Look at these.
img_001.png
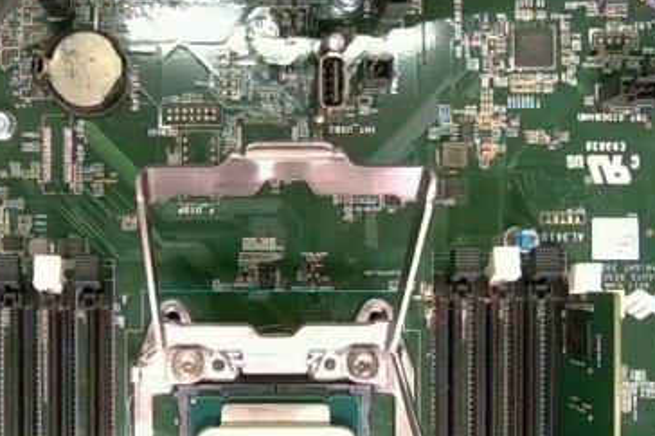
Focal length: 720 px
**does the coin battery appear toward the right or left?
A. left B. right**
A

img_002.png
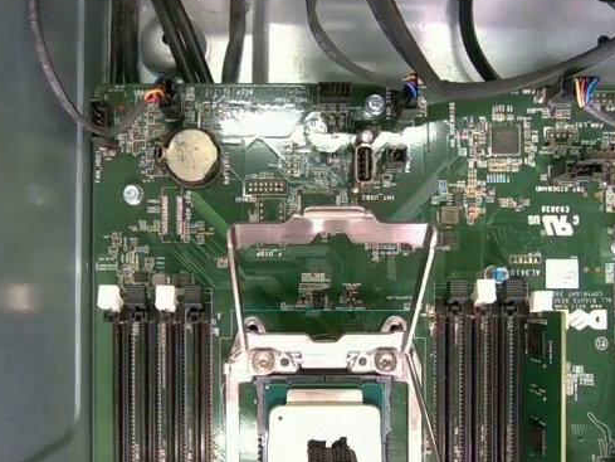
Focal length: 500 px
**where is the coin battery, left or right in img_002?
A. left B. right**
A

